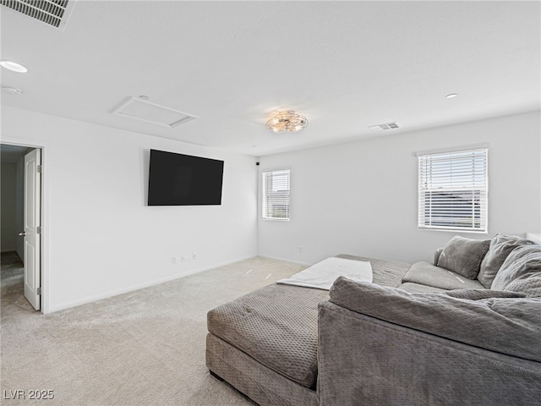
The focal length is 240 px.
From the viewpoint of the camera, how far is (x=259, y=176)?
5.85m

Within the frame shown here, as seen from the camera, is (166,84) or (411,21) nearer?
(411,21)

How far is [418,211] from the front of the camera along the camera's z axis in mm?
3730

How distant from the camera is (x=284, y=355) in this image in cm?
144

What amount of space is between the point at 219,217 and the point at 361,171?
289cm

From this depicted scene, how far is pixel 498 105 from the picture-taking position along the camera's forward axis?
274 centimetres

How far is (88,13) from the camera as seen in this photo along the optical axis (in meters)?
1.38

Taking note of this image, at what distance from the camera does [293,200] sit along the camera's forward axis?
17.2 feet

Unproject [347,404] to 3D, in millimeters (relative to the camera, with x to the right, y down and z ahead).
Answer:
(371, 977, 1182)

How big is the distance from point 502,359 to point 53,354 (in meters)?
3.13

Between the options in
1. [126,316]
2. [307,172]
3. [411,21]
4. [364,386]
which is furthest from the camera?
[307,172]

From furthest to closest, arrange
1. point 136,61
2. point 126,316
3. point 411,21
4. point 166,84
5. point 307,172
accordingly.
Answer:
1. point 307,172
2. point 126,316
3. point 166,84
4. point 136,61
5. point 411,21

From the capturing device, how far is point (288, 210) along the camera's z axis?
5344 millimetres

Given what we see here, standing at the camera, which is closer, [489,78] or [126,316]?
[489,78]

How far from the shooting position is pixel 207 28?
4.91 feet

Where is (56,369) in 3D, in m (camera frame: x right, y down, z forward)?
(-1.74, 1.35, 1.98)

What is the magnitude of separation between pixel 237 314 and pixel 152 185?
2.81 meters

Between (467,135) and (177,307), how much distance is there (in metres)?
4.50

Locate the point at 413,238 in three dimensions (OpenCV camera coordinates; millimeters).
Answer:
(2220, 557, 3779)

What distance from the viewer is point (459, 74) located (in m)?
2.06

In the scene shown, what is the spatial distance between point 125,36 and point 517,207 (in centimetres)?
445

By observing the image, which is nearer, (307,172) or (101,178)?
(101,178)

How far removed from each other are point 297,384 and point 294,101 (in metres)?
2.42
